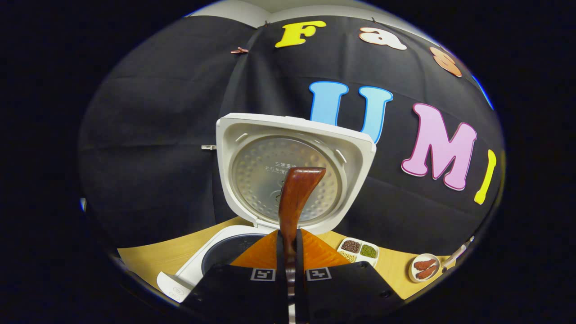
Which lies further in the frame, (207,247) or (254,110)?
(254,110)

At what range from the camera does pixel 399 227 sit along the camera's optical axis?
0.42 meters

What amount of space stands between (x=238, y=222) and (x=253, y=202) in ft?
0.94

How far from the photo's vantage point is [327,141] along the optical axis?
18.6 cm

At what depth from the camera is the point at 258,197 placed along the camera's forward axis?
0.26 meters

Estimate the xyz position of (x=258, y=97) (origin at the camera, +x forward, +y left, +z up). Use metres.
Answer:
(0.588, 0.138, 0.350)

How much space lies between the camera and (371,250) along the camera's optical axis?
355 mm

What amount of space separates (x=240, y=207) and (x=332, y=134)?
8.63 inches

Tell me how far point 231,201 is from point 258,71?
2.147ft

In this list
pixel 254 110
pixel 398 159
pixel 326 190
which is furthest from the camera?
pixel 254 110

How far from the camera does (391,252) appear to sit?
33.5 centimetres

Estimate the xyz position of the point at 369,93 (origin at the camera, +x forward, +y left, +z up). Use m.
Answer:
(0.424, -0.308, 0.312)

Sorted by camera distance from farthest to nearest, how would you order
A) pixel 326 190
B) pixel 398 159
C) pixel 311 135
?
pixel 398 159, pixel 326 190, pixel 311 135

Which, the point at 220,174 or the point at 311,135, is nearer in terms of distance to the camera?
the point at 311,135

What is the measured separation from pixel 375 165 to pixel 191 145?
37.00 inches

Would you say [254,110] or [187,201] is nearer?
[254,110]

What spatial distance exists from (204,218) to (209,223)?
63mm

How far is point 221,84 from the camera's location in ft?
1.98

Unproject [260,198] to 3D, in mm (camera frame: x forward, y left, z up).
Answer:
(258, 53, -70)

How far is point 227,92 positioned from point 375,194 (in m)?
0.88

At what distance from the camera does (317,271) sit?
0.205 feet

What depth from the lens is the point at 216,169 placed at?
760mm

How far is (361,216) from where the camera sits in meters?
0.53
